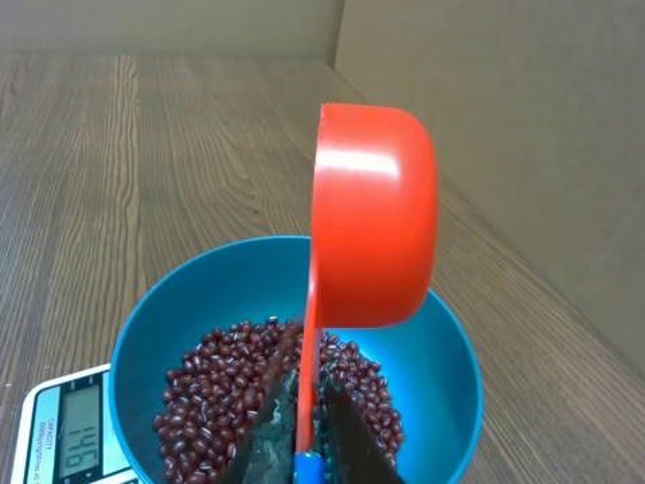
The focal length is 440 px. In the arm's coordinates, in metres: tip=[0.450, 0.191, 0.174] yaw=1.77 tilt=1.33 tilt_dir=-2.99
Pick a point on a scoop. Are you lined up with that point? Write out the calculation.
Scoop: at (372, 214)
Where the gripper would land if lowered vertically: below the image
Gap right in the image ~ 0.006 m
Gap up in the image ~ 0.023 m
Image right, in the arm's axes = (cos(yaw), sin(yaw)) = (cos(1.77), sin(1.77)) = (-0.198, 0.980)
Image up, in the arm's axes = (-sin(yaw), cos(yaw)) = (-0.980, -0.198)
Move = gap right * image right + gap up * image up = 0.006 * (-0.198, 0.980) + 0.023 * (-0.980, -0.198) = (-0.024, 0.001) m
Target = tip + move = (0.450, 0.191) + (-0.024, 0.001) = (0.426, 0.192) m
Length of the move = sqrt((-0.024)**2 + 0.001**2) = 0.024 m
Lined up (within 0.02 m)? 0.024 >= 0.02, so no
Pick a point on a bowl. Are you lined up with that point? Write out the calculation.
Bowl: at (452, 363)
Where the gripper would land if lowered vertically: below the image
Gap right in the image ~ 0.083 m
Gap up in the image ~ 0.082 m
Image right, in the arm's axes = (cos(yaw), sin(yaw)) = (cos(1.77), sin(1.77)) = (-0.198, 0.980)
Image up, in the arm's axes = (-sin(yaw), cos(yaw)) = (-0.980, -0.198)
Move = gap right * image right + gap up * image up = 0.083 * (-0.198, 0.980) + 0.082 * (-0.980, -0.198) = (-0.097, 0.065) m
Target = tip + move = (0.450, 0.191) + (-0.097, 0.065) = (0.353, 0.256) m
Length of the move = sqrt((-0.097)**2 + 0.065**2) = 0.117 m
Lined up (within 0.02 m)? 0.117 >= 0.02, so no
